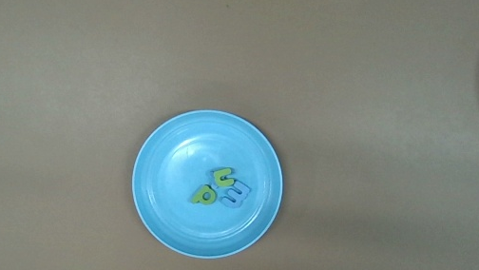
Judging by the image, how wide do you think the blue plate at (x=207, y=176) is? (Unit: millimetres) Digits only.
199

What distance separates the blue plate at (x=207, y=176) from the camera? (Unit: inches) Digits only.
19.9

